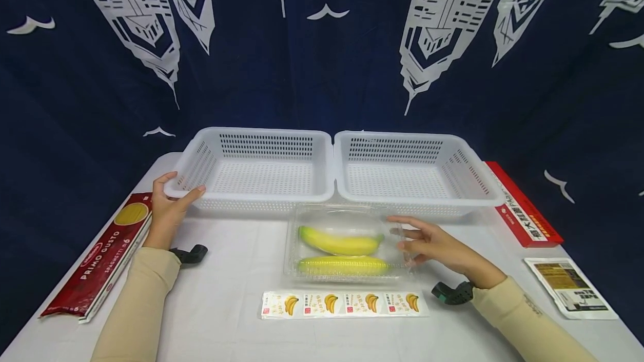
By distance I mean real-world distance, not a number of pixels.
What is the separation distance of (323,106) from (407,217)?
352 mm

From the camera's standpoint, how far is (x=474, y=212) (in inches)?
23.40

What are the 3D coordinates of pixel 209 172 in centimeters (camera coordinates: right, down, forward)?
(-29.6, -2.4, 63.6)

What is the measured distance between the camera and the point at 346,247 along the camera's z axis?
1.633ft

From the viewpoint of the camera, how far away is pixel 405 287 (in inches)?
18.10

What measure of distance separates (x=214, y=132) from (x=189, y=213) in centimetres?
24.8

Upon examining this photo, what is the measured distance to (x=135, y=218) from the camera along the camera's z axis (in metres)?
0.513

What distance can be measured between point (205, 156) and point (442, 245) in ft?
1.887

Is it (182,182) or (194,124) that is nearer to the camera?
(182,182)

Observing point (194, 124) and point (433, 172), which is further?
point (433, 172)

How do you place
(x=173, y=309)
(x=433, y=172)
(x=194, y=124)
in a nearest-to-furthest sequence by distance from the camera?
(x=173, y=309) < (x=194, y=124) < (x=433, y=172)

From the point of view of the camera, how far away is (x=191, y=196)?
454 millimetres

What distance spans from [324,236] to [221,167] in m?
0.368

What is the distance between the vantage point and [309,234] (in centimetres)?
51.4

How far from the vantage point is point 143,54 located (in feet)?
1.663

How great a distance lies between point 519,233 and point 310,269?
47.4 cm

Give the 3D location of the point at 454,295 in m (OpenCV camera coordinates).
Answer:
(0.209, 0.201, 0.390)

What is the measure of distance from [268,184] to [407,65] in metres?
0.442

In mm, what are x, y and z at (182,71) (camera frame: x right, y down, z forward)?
(-306, -266, 527)

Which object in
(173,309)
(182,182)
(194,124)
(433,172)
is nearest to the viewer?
(173,309)

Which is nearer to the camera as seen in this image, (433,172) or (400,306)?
(400,306)

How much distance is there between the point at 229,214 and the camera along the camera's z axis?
555 mm

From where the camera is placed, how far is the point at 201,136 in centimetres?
61.3
